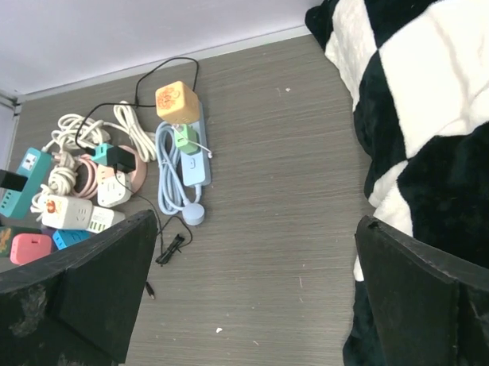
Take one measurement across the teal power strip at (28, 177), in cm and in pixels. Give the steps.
Real size ≈ 15.6 cm
Edge pixels: (9, 216), (41, 151)
Apparent size = √((41 - 9)² + (216 - 151)²) = 72 px
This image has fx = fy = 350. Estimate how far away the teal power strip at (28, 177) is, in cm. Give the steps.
Depth = focal length · real size / apparent size = 350 · 15.6 / 72 = 75.8 cm
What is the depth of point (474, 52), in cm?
31.3
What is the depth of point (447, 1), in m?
0.34
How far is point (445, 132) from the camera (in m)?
0.33
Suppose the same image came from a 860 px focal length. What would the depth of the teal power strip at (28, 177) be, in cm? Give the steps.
Depth = focal length · real size / apparent size = 860 · 15.6 / 72 = 186.3 cm
